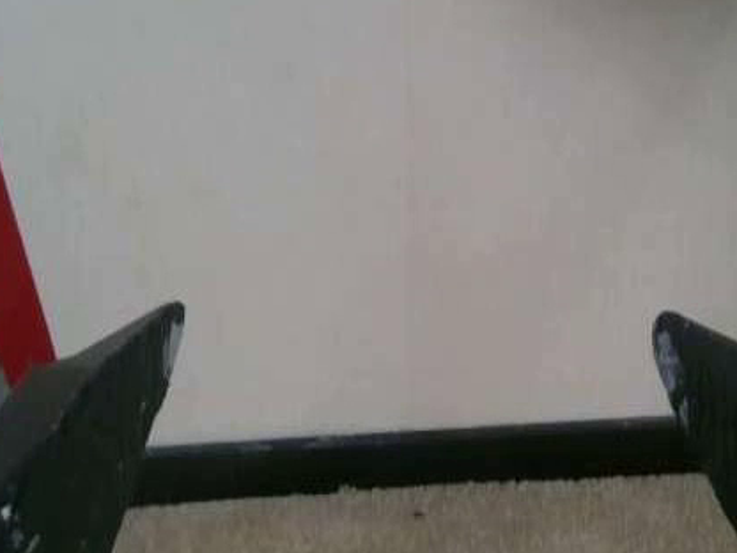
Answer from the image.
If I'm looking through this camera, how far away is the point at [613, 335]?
Looks like 52.0 centimetres.
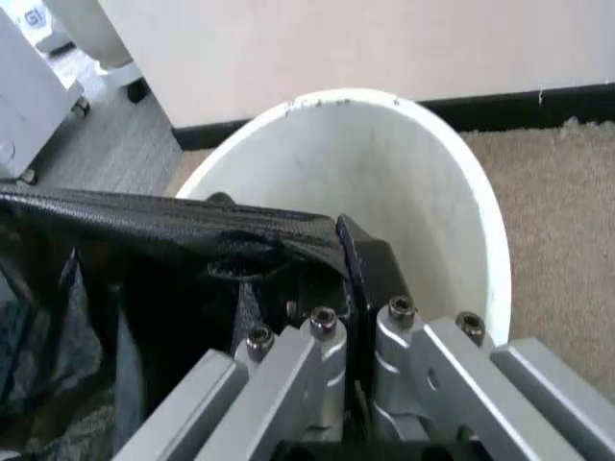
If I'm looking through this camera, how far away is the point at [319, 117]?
Looks like 28.2 centimetres.
